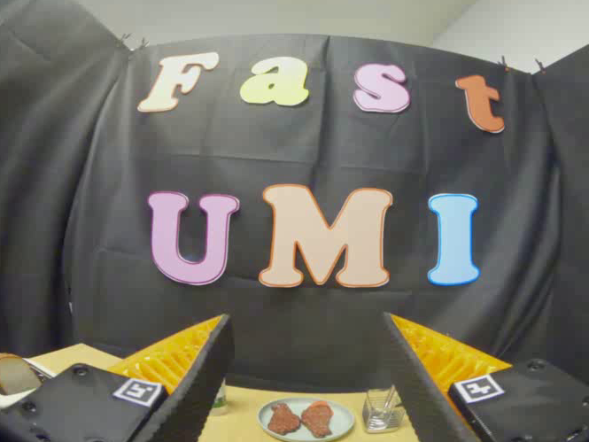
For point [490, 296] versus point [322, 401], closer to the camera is point [322, 401].
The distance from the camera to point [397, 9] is 155.8 cm.
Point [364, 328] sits 71.2 cm from the camera.
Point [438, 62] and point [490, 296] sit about 91.1 cm from each other.
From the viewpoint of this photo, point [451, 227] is 71.8 cm away.
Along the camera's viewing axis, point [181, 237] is 76.3 cm out.
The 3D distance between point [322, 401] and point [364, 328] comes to 25.6 cm.
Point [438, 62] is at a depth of 78.8 cm.
